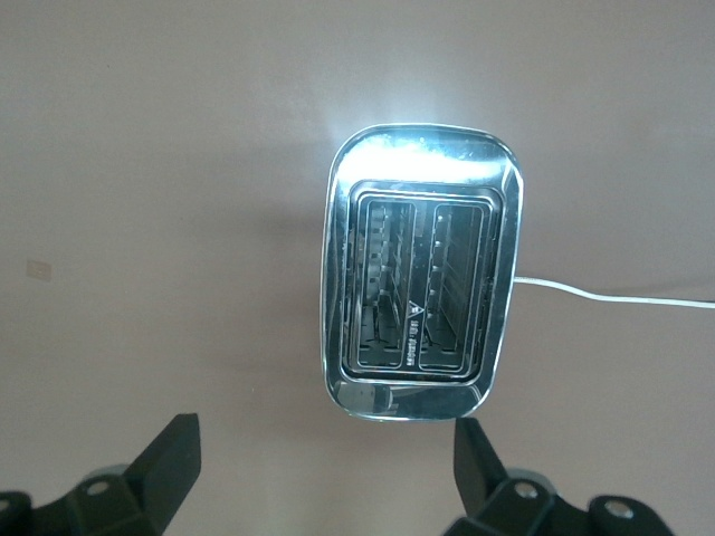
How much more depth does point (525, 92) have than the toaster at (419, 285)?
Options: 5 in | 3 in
5 in
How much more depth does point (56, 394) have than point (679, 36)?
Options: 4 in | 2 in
4 in
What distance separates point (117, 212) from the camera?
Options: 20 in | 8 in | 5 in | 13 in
20 in
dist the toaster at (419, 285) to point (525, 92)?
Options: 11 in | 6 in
11 in
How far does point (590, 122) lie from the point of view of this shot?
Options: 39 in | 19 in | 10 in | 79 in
19 in
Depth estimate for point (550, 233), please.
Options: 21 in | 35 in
21 in
